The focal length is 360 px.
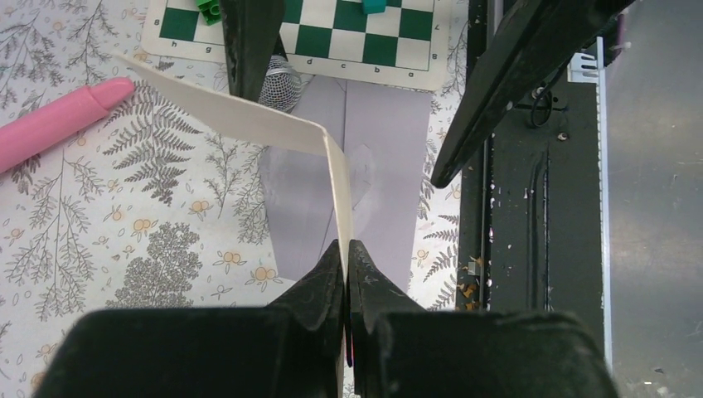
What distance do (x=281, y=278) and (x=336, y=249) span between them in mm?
241

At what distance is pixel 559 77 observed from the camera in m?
0.387

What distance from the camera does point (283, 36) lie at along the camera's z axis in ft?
1.286

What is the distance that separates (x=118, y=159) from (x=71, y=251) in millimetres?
100

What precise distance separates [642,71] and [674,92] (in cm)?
4.3

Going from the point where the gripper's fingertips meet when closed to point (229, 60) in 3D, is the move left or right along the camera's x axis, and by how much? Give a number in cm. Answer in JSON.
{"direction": "left", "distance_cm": 4.2}

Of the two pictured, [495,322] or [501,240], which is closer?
[495,322]

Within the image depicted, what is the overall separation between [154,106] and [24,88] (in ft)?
0.447

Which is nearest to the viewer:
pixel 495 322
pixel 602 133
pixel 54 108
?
pixel 495 322

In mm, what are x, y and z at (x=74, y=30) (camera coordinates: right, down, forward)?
(-303, -187, 382)

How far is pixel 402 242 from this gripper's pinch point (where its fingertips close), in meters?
0.222

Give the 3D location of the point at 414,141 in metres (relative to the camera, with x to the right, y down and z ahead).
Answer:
(0.065, -0.066, 0.381)

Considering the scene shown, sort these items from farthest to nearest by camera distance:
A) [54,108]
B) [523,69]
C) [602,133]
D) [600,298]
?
1. [602,133]
2. [600,298]
3. [54,108]
4. [523,69]

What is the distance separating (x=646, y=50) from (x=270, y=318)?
1.792ft

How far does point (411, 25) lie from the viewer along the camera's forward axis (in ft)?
1.317

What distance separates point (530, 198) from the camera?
376 millimetres

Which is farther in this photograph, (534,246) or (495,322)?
(534,246)

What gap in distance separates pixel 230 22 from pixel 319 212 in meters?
0.256

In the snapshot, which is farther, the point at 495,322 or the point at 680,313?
the point at 680,313

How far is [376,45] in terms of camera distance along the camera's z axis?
15.57 inches

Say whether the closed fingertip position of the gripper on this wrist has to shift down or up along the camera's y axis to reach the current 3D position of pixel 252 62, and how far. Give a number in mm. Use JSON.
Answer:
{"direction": "up", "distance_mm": 71}

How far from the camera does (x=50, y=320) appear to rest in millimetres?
337

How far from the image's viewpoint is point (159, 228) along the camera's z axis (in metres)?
0.355

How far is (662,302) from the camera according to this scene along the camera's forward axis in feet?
1.199

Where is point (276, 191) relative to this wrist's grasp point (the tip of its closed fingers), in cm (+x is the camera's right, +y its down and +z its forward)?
(-7.6, -3.0, 21.4)

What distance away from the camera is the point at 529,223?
37.2 cm

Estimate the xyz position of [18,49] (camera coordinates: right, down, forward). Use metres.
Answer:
(-0.356, -0.163, 0.376)
